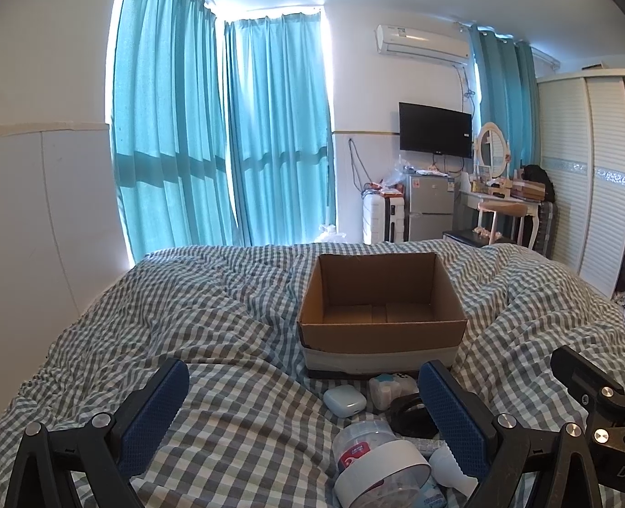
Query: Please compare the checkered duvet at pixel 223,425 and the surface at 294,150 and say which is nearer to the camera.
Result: The checkered duvet at pixel 223,425.
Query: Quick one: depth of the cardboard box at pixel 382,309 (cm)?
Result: 51.2 centimetres.
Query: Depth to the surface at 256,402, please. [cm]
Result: 25.8 centimetres.
